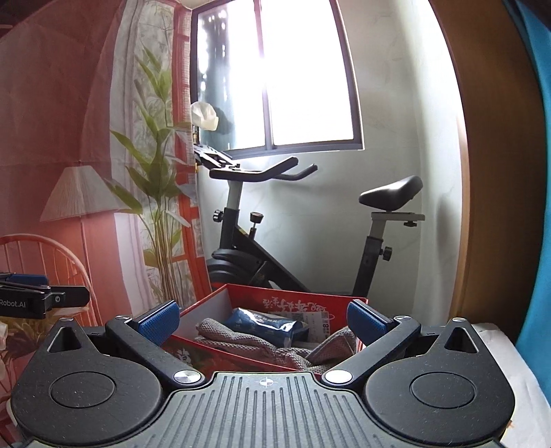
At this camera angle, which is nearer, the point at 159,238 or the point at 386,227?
the point at 159,238

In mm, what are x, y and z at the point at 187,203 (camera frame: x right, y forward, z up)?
(-280, 903, 132)

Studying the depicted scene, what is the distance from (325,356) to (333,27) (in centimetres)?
163.1

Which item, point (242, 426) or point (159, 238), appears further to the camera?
point (159, 238)

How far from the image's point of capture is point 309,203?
4.001ft

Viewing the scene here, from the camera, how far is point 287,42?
1.197m

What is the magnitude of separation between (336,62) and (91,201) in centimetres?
136.5

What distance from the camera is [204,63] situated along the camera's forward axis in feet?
4.775

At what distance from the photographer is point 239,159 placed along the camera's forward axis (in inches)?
55.64

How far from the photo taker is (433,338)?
80 mm

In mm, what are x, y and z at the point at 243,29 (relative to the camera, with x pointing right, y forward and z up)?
(-136, 1282, 1408)

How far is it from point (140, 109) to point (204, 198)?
2.541 ft

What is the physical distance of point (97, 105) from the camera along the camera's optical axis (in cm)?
50.2

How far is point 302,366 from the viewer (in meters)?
0.314

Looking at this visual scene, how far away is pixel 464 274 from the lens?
496mm

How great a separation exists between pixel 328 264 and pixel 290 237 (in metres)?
0.235

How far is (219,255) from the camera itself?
3.624ft

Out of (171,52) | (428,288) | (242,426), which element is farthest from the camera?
(428,288)

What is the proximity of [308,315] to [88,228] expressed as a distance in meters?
0.552

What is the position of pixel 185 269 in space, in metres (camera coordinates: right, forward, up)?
(-0.283, 0.892, -0.105)

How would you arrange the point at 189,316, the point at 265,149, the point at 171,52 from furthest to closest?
the point at 265,149, the point at 171,52, the point at 189,316

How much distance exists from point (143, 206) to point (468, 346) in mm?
790

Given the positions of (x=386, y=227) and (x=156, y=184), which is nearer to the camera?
(x=156, y=184)
